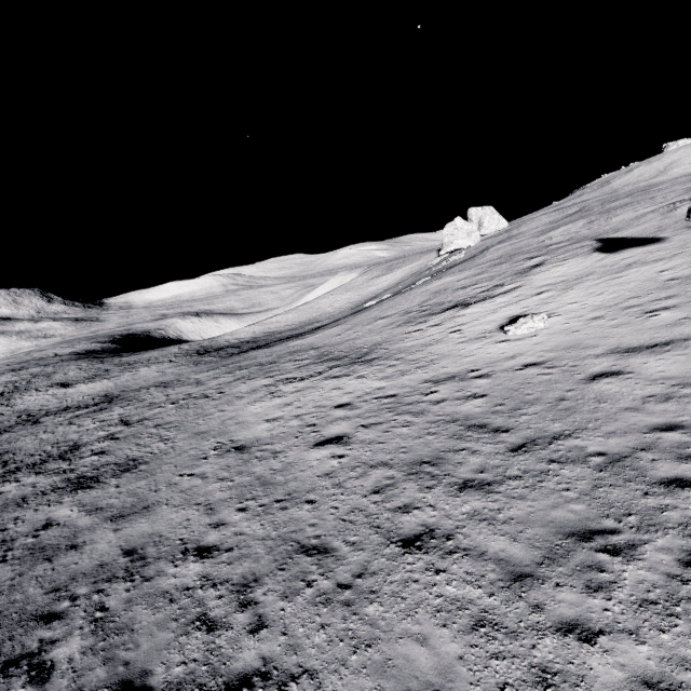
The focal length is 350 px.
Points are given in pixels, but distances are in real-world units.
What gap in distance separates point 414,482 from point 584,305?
45.6 ft

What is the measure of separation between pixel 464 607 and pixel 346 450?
6674 millimetres

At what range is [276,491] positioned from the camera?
11320 mm

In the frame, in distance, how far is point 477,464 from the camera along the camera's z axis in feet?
31.5

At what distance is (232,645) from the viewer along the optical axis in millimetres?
6734

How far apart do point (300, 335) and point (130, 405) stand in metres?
20.5

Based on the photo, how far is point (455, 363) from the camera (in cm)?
1667

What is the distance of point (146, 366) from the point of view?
53.9 metres

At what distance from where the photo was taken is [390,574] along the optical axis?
7238 mm

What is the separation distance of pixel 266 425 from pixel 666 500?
14437 millimetres

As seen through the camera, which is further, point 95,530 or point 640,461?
point 95,530

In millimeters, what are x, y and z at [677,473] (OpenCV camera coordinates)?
(7124, 2746, 7414)

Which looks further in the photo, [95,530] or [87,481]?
[87,481]

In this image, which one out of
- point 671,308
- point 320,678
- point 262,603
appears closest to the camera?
point 320,678

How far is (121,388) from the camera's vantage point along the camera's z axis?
136 feet

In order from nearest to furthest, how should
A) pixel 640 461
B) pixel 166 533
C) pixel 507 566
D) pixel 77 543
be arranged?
pixel 507 566 → pixel 640 461 → pixel 166 533 → pixel 77 543

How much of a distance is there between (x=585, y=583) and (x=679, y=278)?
55.0 ft

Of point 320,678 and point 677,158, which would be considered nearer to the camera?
point 320,678

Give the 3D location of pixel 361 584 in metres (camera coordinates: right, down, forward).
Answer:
(0.33, 4.99, 7.21)

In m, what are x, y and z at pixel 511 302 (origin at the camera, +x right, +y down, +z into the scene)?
(10.39, -2.67, 21.66)

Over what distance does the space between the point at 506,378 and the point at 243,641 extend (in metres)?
11.7

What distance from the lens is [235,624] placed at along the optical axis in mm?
7137

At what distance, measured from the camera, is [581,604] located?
5680 mm
